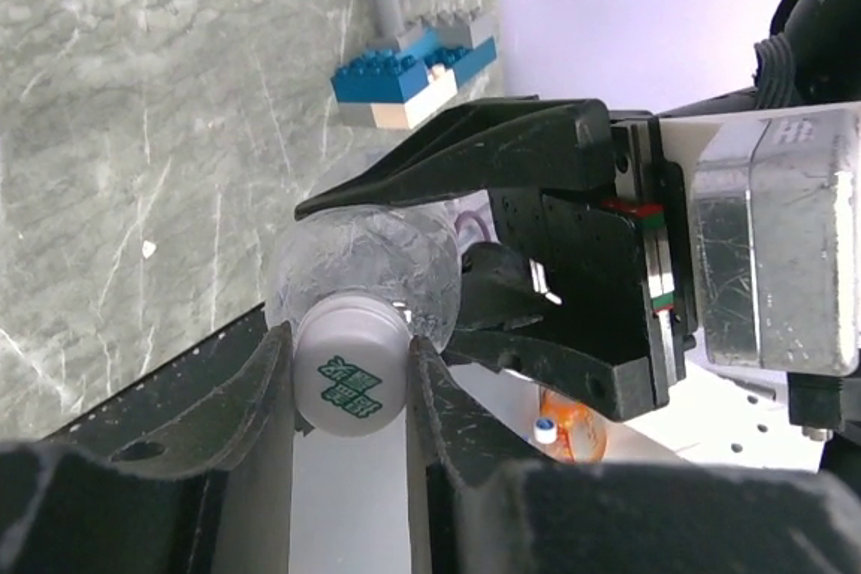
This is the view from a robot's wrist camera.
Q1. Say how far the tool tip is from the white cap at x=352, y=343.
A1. Around 1.6cm

